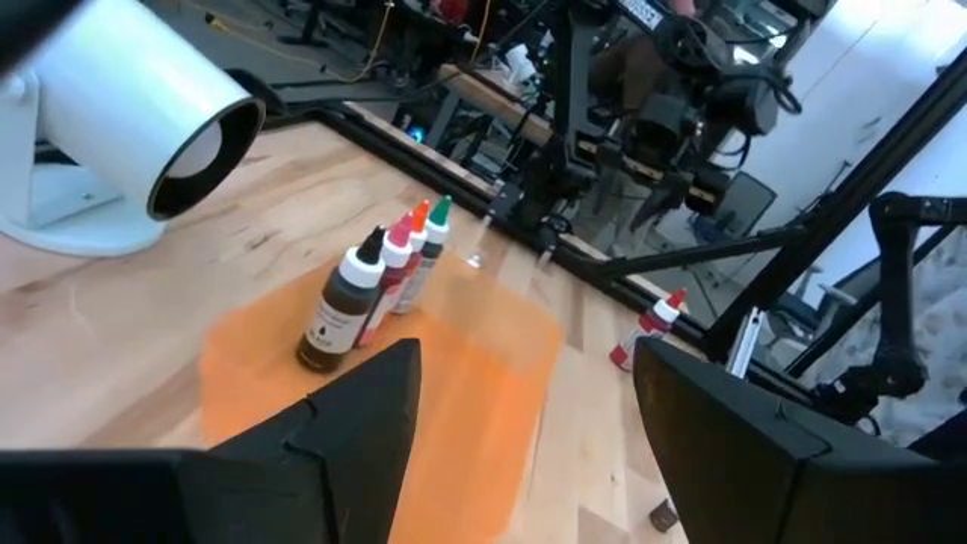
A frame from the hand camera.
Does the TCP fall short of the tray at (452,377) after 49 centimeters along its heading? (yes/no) no
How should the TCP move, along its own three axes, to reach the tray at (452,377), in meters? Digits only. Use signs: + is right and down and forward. -0.042, 0.181, 0.289
